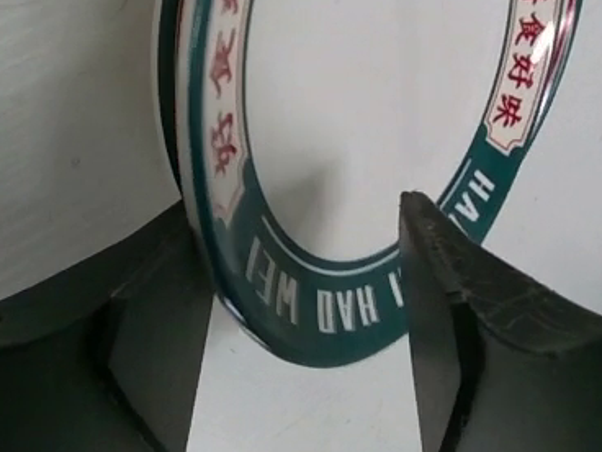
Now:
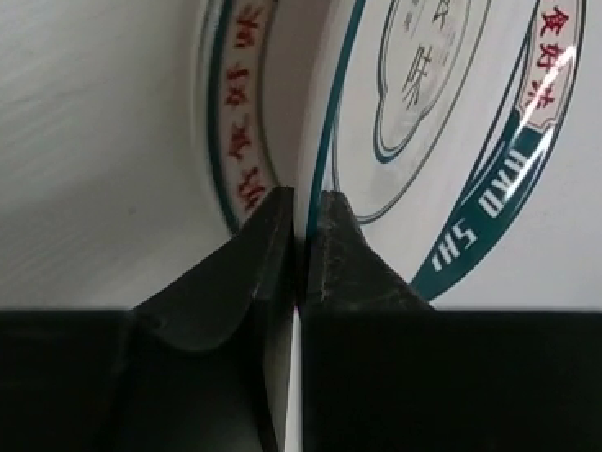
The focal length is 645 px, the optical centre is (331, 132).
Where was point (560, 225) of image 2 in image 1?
[549, 211]
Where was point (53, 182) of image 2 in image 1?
out of view
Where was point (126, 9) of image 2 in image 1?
out of view
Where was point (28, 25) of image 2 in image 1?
out of view
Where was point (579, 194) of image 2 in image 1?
[571, 179]
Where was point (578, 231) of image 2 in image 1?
[566, 219]
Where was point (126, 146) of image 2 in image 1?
[69, 84]
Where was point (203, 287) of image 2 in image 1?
on the gripper
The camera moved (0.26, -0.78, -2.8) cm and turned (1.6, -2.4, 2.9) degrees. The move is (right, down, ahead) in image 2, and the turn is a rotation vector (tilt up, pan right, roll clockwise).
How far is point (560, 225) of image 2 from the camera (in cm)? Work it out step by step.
Same point in image 1: (549, 211)
Lens distortion: small
With the camera's turn undone = (549, 211) rotated by (-1.6, 2.4, -2.9) degrees = (585, 219)
Shift in x = 585 − 560 = 25 px
Pixels from centre = 585 − 331 = 254 px
Depth = (focal length × move right − pixels from centre × move ahead) ÷ shift = (645 × 0.26 − 254 × (-2.8)) ÷ 25 = (167.7 − (-711.2)) ÷ 25 = 878.9 ÷ 25 = 35.2 cm
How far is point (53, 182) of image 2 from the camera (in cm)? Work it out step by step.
Same point in image 1: out of view, so can't triangulate
Depth ≈ 16.2 cm
